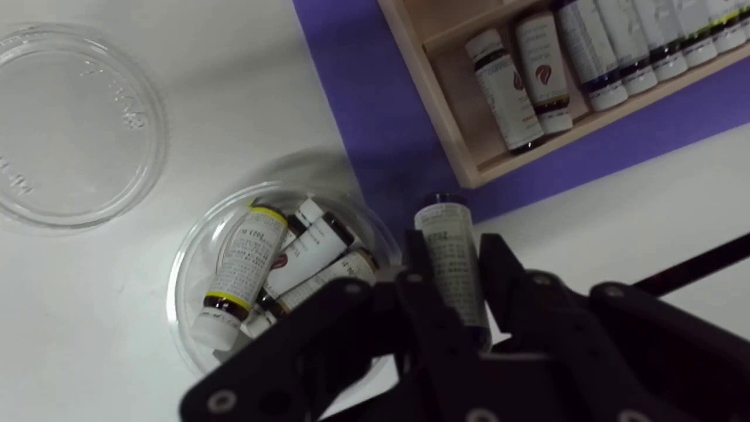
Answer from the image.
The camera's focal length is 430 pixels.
Next: overall length of the bottle near (498, 77). Give it in inches. Round it.

3 in

